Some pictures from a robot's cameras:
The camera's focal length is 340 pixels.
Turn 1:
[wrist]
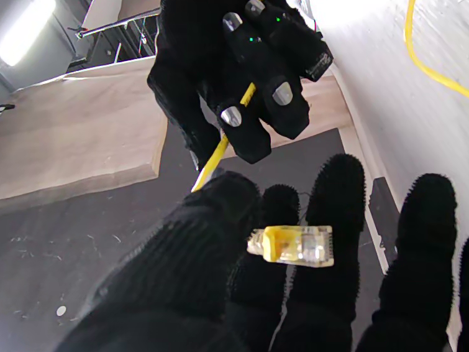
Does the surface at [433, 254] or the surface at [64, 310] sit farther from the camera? surface at [64, 310]
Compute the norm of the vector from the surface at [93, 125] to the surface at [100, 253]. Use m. 0.464
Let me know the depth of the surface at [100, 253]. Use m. 0.753
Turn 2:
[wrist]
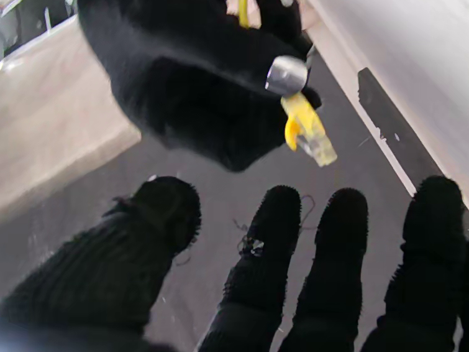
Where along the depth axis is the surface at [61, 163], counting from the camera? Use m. 0.919
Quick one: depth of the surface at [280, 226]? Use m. 0.131
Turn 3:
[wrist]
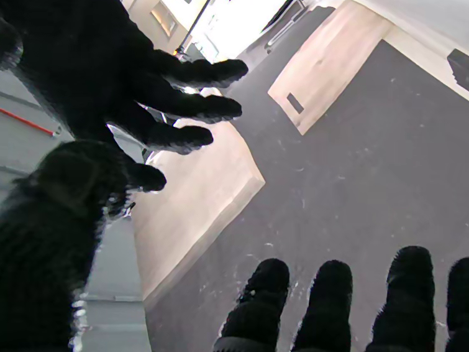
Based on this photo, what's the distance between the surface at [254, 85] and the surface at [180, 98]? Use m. 0.800
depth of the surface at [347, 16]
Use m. 0.829
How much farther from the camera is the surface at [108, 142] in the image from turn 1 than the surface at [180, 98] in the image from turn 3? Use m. 0.715
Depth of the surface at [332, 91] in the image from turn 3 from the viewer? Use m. 0.792
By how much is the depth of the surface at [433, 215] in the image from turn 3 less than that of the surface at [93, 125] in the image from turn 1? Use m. 0.551
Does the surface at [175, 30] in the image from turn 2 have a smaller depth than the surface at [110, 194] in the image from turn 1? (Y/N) Y
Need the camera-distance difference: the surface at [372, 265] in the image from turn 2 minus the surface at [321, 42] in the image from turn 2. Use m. -0.209
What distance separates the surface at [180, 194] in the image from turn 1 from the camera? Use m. 0.792
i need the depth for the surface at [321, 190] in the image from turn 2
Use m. 0.573
